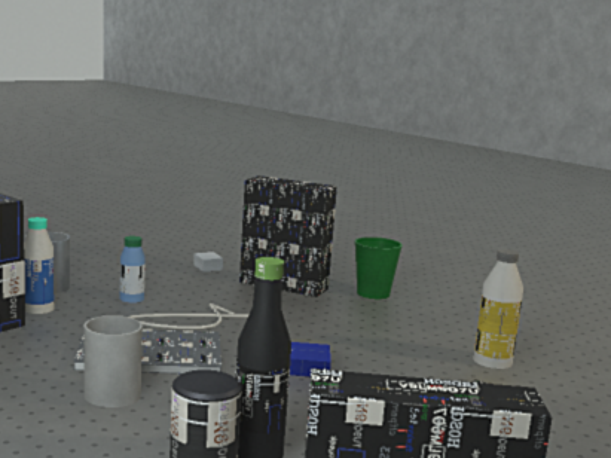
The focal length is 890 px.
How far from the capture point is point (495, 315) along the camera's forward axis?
1.325 metres

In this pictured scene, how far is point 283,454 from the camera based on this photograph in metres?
1.010

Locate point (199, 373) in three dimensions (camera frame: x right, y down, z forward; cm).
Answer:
(-11.4, 15.7, 95.0)

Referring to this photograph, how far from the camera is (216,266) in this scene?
1.727 m

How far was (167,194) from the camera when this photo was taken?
7.938ft

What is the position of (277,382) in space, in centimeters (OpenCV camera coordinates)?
(-3.1, 16.8, 96.9)

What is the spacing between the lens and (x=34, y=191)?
234.6 cm

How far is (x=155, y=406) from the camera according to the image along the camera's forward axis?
1.112m

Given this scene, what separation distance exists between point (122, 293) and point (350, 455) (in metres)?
0.792

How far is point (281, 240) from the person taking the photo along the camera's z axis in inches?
63.55

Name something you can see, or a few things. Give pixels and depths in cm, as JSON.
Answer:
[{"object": "mug", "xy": [112, 360], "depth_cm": 108.3}]

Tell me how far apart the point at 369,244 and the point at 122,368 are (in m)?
0.689

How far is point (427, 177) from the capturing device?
2.934 metres
